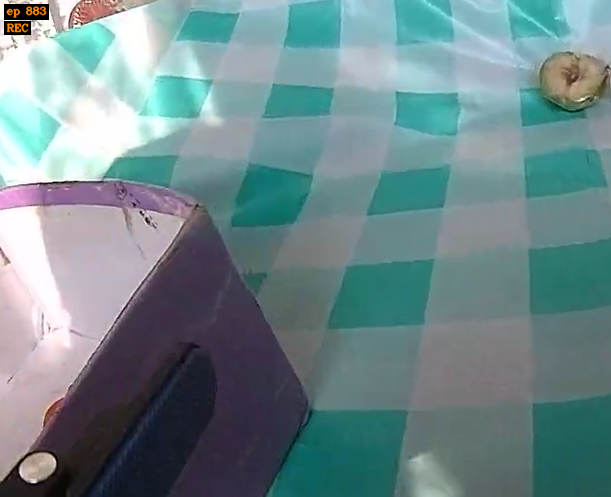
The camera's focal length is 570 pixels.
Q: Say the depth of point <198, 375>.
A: Roughly 11 cm.
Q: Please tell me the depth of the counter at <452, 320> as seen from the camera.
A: Roughly 29 cm.
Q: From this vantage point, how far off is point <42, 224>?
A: Roughly 33 cm.
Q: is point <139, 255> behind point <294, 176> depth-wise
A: No.
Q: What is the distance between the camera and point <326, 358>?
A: Roughly 30 cm.
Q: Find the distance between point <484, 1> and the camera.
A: Roughly 49 cm.
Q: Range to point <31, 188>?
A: Roughly 32 cm.
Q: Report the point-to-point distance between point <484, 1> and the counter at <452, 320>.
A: Roughly 35 cm.
